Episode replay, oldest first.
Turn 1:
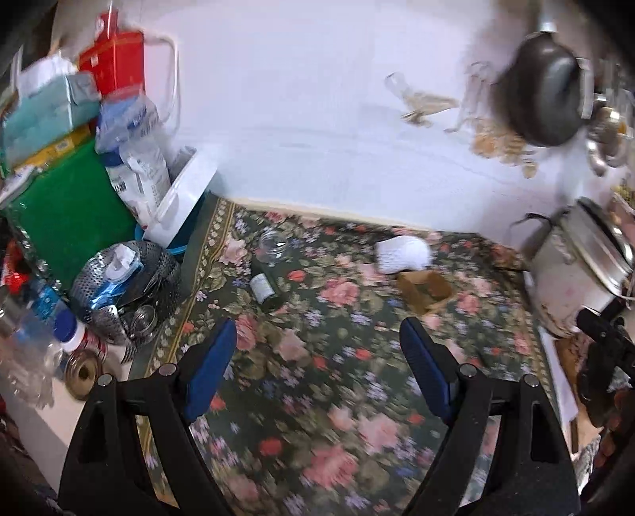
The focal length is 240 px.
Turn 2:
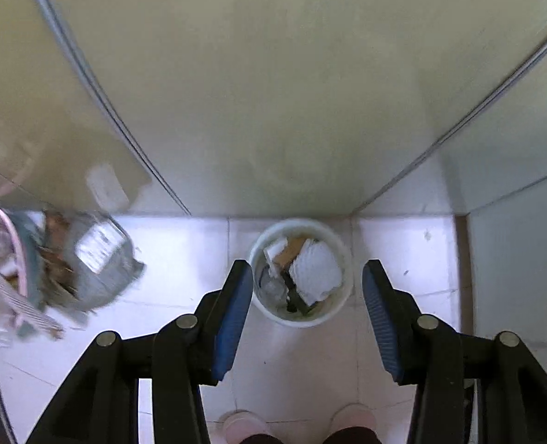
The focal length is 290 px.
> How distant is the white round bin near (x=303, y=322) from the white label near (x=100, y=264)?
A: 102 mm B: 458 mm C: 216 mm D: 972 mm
B
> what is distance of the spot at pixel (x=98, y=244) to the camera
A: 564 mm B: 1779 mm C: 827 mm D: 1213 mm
A
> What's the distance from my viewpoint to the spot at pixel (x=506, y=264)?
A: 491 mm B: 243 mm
A
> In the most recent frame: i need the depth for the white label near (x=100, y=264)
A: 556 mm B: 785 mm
A
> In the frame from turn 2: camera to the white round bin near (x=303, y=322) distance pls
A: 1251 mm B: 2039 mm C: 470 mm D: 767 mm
C
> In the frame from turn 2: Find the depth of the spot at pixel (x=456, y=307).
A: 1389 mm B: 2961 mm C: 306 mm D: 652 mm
D
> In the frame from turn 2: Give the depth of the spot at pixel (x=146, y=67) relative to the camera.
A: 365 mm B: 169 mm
B
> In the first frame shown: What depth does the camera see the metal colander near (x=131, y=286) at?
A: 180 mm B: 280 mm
B
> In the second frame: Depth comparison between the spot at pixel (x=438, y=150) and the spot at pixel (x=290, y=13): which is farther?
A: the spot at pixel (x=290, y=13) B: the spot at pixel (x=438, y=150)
B
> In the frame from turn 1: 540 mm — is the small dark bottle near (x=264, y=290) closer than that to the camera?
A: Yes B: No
A
